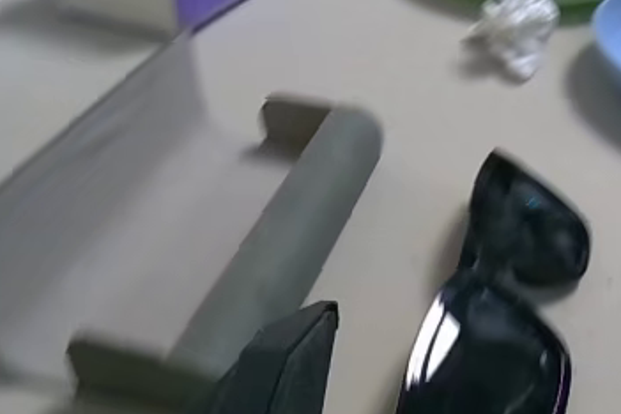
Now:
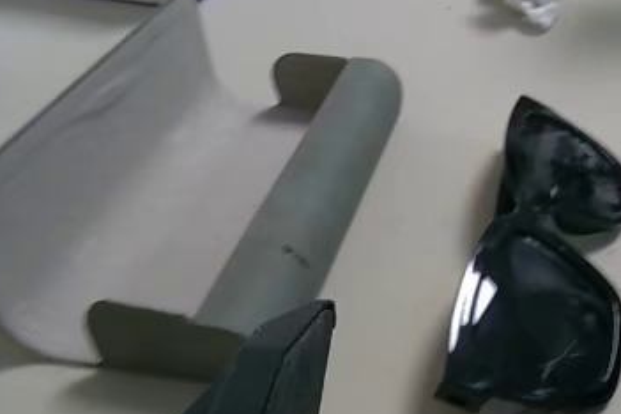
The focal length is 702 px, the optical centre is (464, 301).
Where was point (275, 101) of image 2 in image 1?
[262, 138]
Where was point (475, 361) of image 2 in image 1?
[426, 406]
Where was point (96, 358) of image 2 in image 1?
[74, 385]
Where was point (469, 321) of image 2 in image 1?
[424, 366]
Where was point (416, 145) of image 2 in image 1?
[393, 189]
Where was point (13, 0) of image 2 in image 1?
[19, 19]
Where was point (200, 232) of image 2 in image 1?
[182, 265]
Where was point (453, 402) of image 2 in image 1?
out of view
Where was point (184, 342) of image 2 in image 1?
[159, 375]
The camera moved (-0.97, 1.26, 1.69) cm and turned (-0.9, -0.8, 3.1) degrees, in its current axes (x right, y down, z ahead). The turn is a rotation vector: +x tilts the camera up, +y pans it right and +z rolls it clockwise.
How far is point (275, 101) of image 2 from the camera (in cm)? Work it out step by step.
Same point in image 1: (262, 138)
Lens distortion: small
Corrected for the turn = (262, 138) rotated by (0.9, 0.8, -3.1) degrees = (263, 138)
Parallax in y = 138 − 101 = 37 px
Pixels from centre = 138 − 301 = -163 px
Depth = (focal length × move down − pixels from centre × move ahead) ÷ parallax = (702 × 1.26 − (-163) × 1.69) ÷ 37 = (884.52 − (-275.47)) ÷ 37 = 1159.99 ÷ 37 = 31.4 cm
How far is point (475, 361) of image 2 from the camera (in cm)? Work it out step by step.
Same point in image 1: (426, 406)
Lens distortion: small
Corrected for the turn = (426, 406) rotated by (0.9, 0.8, -3.1) degrees = (441, 396)
Parallax in y = 396 − 361 = 35 px
Pixels from centre = 396 − 301 = 95 px
Depth = (focal length × move down − pixels from centre × move ahead) ÷ parallax = (702 × 1.26 − 95 × 1.69) ÷ 35 = (884.52 − 160.55) ÷ 35 = 723.97 ÷ 35 = 20.7 cm
